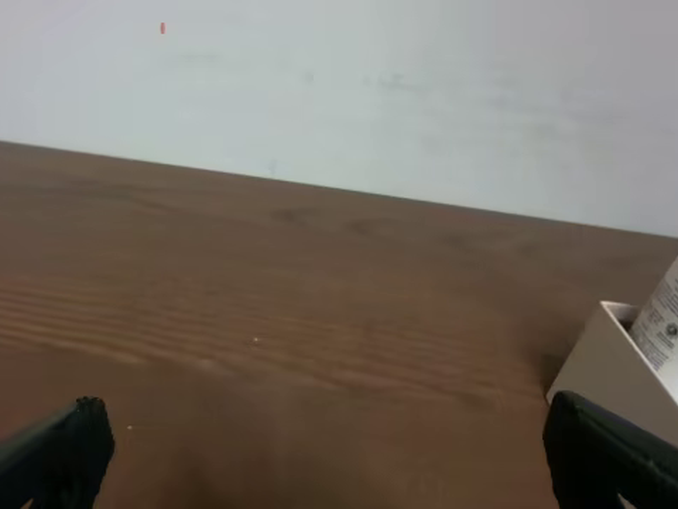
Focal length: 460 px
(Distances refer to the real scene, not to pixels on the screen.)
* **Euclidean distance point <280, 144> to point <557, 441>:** 54.5 cm
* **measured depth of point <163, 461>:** 25.5 cm
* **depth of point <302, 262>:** 45.7 cm
